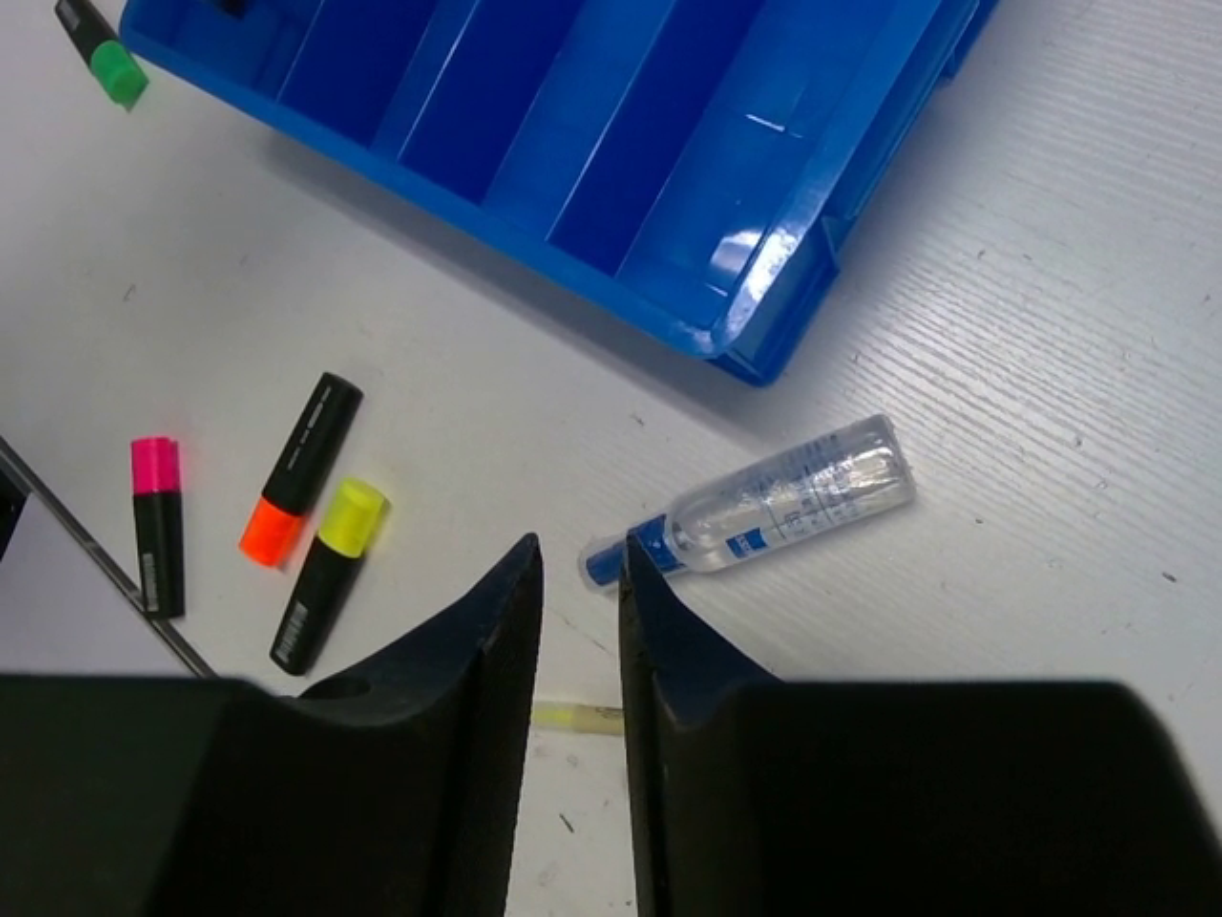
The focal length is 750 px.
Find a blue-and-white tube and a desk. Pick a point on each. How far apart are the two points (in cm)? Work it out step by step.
Blue-and-white tube: at (776, 505), depth ≈ 26.7 cm
Desk: at (1070, 287), depth ≈ 26.1 cm
Gap across the image ≈ 12.8 cm
Depth gap = 26.7 - 26.1 = 0.6 cm
Total distance = √(gap across the image² + depth gap²) = √(12.8² + 0.6²) = 12.8 cm
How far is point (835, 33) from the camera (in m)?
0.294
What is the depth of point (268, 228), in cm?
42.0
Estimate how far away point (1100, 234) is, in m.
0.258
